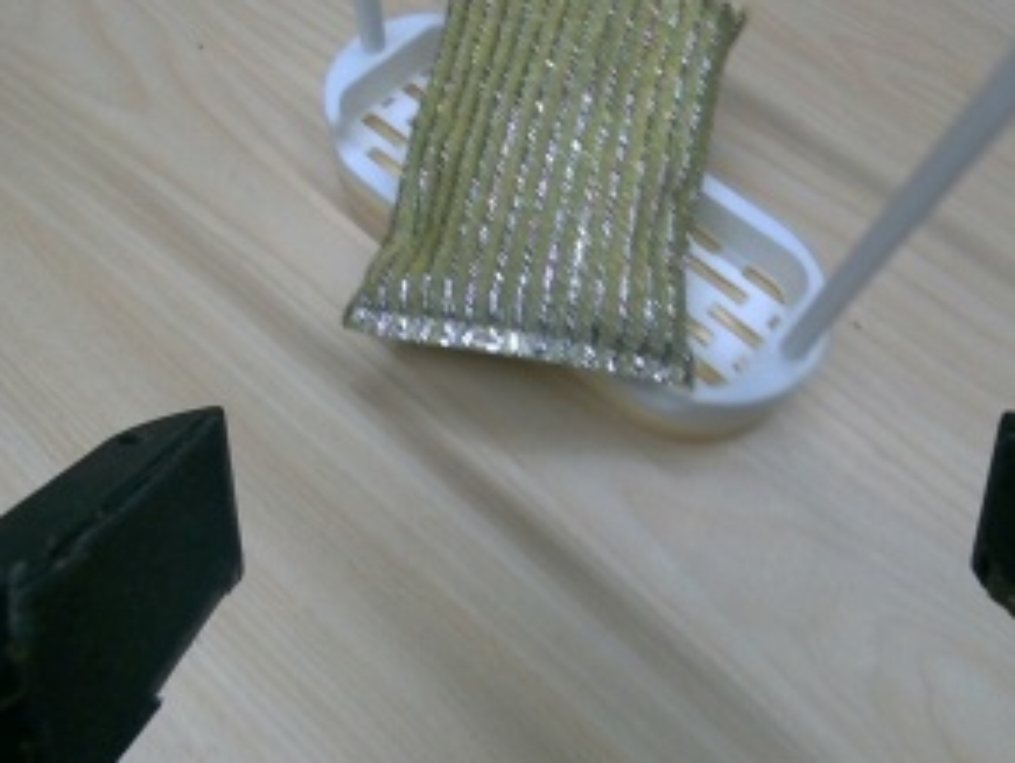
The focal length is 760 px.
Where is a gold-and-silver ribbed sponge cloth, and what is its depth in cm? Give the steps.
Location: (526, 267)
Endpoints: (411, 137), (698, 184)
Apparent span = sqrt((698 - 411)^2 + (184 - 137)^2) = 291 px
Physical span ≈ 8.0 cm
Depth = focal length * physical span / apparent span = 760 * 8.0 / 291 = 20.9 cm
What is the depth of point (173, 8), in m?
0.271
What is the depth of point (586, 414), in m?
0.217
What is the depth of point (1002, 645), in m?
0.198
